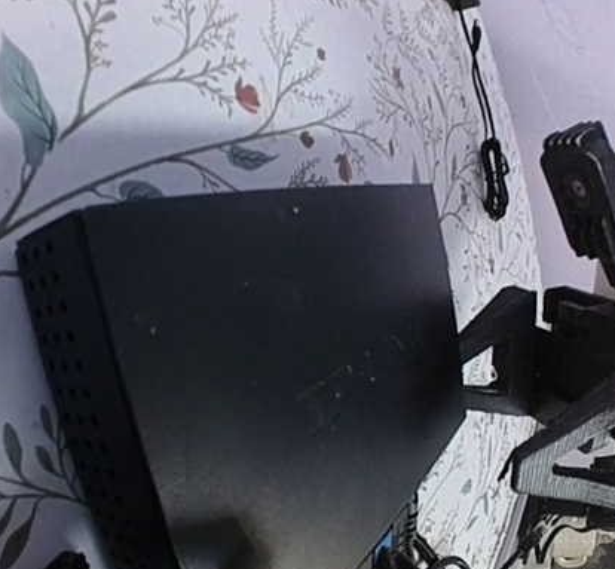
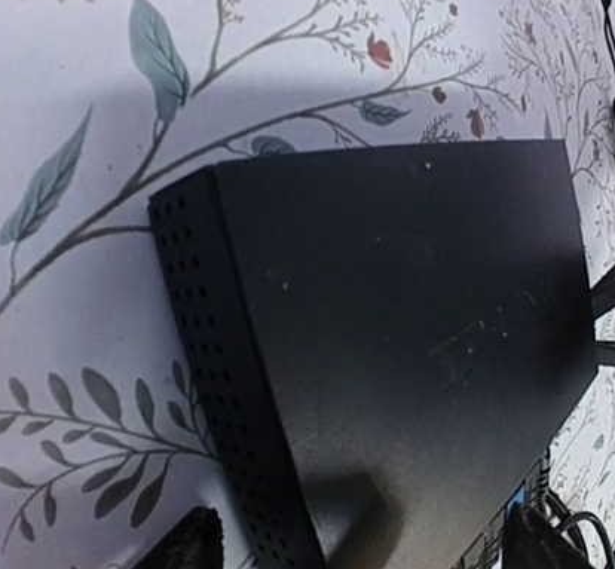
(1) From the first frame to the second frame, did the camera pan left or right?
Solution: left
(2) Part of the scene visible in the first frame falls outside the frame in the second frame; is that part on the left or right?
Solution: right
